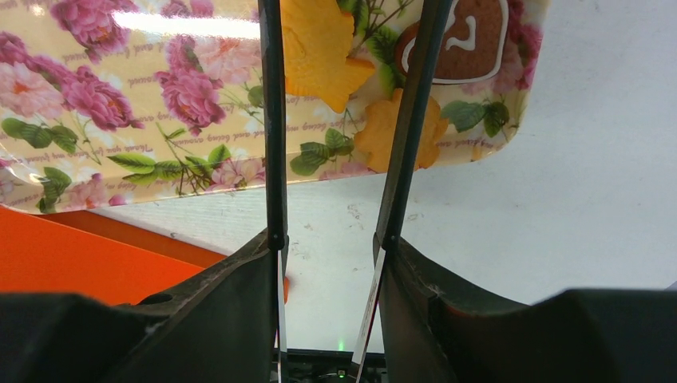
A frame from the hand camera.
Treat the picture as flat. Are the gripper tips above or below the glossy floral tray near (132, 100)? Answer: Below
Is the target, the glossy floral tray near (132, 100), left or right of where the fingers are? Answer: Left
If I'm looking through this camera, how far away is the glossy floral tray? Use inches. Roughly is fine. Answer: 7 in
